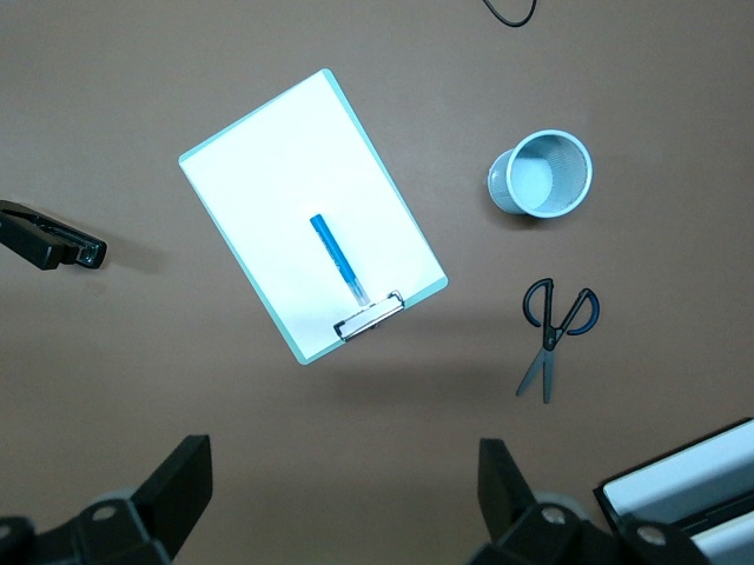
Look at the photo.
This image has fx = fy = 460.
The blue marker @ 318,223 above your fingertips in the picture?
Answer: Yes.
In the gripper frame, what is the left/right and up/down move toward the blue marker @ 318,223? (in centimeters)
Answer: Go 6.1 centimeters left and 8.9 centimeters up.
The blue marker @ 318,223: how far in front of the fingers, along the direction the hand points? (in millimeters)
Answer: Close to 413 millimeters.
